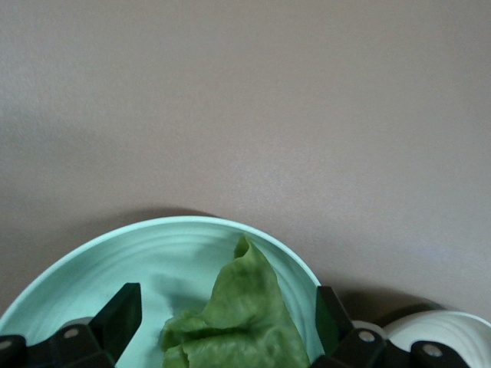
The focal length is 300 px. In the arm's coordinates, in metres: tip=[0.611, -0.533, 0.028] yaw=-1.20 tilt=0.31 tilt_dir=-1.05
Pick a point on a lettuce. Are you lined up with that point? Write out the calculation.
Lettuce: at (238, 307)
Where the gripper would land: (228, 298)
Offset right in the picture: about 0.005 m
Offset up in the picture: about -0.006 m
Picture right, in the arm's axes = (cos(yaw), sin(yaw)) = (cos(-1.20), sin(-1.20)) = (0.362, -0.932)
Picture up, in the arm's axes = (-sin(yaw), cos(yaw)) = (0.932, 0.362)
Move = offset right * picture right + offset up * picture up = 0.005 * (0.362, -0.932) + (-0.006) * (0.932, 0.362) = (-0.004, -0.007) m
Target = tip + move = (0.611, -0.533) + (-0.004, -0.007) = (0.607, -0.540) m
Distance to move = sqrt((-0.004)^2 + (-0.007)^2) = 0.008 m
Lined up (within 0.02 m)? 0.008 < 0.02, so yes
